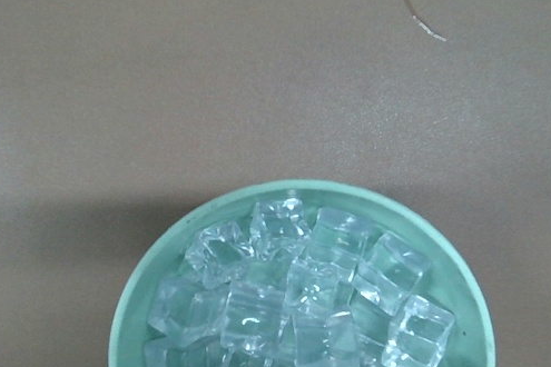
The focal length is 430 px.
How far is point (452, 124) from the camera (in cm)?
18.8
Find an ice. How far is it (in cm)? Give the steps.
Location: (421, 327)
Endpoints: (389, 325), (445, 349)
Apparent size = √((445 - 389)² + (349 - 325)²) = 61 px
True size ≈ 2.3 cm
Depth = focal length × true size / apparent size = 430 × 2.3 / 61 = 16.2 cm
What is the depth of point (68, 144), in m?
0.188
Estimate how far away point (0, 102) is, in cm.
18.5
